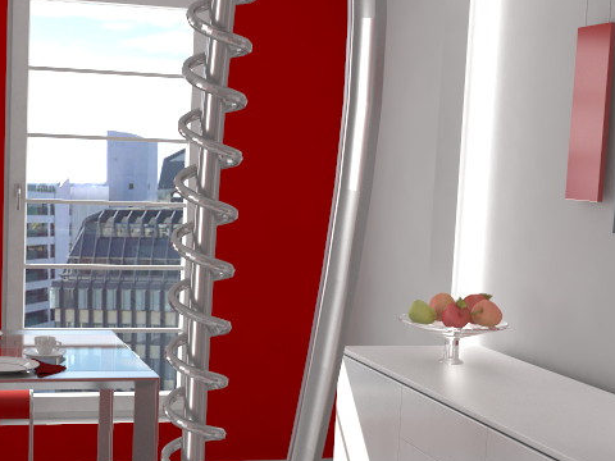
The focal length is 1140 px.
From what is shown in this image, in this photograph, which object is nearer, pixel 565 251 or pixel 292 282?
pixel 565 251

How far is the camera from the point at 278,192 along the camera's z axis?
5569 millimetres

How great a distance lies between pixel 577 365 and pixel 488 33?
4.89ft

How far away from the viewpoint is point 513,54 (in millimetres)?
4640

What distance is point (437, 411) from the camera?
11.9ft

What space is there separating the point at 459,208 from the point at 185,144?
1391mm

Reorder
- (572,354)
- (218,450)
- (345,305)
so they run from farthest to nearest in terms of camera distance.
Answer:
1. (218,450)
2. (572,354)
3. (345,305)

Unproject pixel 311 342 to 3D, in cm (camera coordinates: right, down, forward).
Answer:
(0, 4, 41)

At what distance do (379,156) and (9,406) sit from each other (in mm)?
2201

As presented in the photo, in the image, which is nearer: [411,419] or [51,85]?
[411,419]

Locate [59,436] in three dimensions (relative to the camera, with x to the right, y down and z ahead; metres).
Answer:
(-1.18, 0.98, 5.30)

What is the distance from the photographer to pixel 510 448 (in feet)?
10.5

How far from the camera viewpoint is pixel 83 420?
5387 mm

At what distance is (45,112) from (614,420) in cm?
306

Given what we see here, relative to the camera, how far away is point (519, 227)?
4550 mm

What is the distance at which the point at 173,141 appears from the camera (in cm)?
550

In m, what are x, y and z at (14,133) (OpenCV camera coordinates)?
(-1.36, -0.45, 5.23)

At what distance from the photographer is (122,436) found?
213 inches

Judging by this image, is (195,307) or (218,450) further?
(218,450)

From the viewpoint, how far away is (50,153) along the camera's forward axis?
17.4ft

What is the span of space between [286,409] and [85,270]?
122cm

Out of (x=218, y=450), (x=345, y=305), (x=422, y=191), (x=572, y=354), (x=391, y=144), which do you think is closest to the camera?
(x=345, y=305)

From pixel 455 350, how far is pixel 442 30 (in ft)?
4.54
